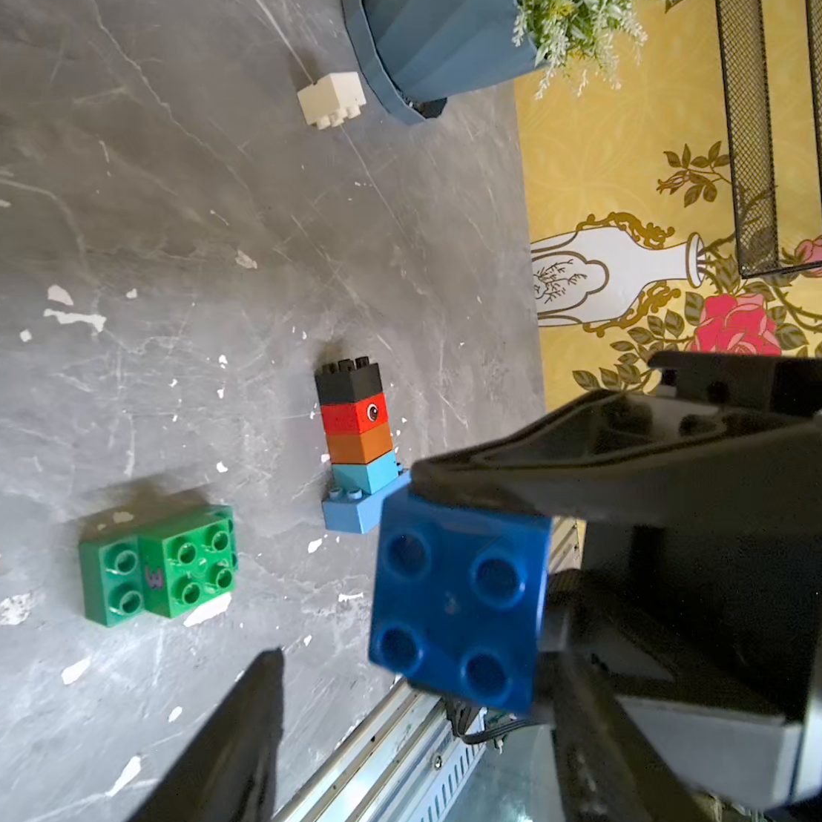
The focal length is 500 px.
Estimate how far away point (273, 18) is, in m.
0.322
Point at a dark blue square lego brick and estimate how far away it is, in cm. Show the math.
Position in the image: (458, 600)
Edge pixels: (447, 691), (468, 510)
Apparent size = sqrt((468 - 447)**2 + (691 - 510)**2) = 182 px
Real size ~ 3.4 cm
Distance from the camera = focal length * real size / apparent size = 500 * 3.4 / 182 = 9.3 cm
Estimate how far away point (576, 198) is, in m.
0.719
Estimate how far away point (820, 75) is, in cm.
48.4
